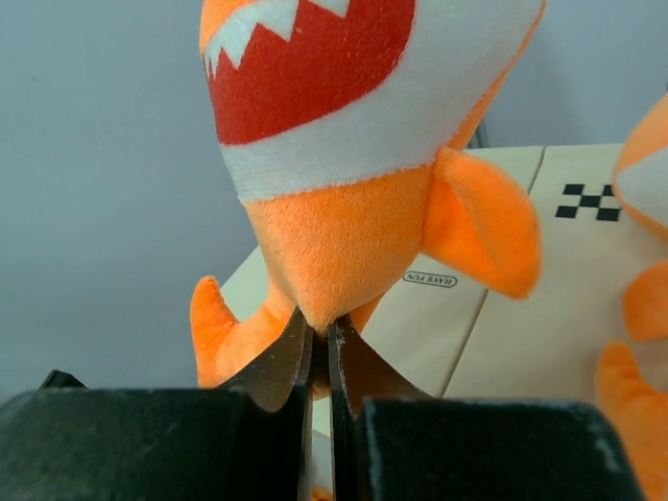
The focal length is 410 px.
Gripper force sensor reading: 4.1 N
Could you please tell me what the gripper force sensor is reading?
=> It reads 4.1 N.
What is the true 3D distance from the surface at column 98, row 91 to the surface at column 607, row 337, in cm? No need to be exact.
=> 62 cm
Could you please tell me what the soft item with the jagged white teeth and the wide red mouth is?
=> It is an orange and white plush toy that looks like a shark.
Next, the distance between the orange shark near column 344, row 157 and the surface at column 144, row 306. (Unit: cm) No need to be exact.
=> 72 cm
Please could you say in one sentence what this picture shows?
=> The picture shows a dark gripper at an orange and white plush shark, with a cream-colored surface and more orange plush in view.
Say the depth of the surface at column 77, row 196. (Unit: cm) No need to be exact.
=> 59 cm
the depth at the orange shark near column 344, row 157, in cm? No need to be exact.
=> 11 cm
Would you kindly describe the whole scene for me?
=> A dark gripper is at the bottom of the view, with an orange and white plush shark at its fingertips. Behind it is a cream-colored surface with a black checkered pattern and a small label reading "HAVE FUN", next to a plain gray area. More orange and white plush can be partly seen along the right edge.
